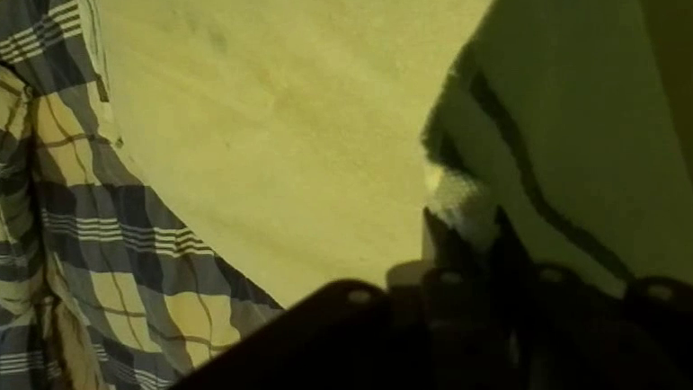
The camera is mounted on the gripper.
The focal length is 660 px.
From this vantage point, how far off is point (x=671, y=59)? about 25.0 cm
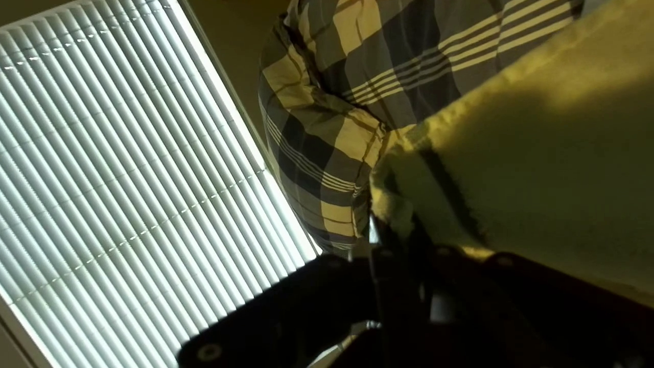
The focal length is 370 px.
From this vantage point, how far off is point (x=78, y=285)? about 143.9 cm
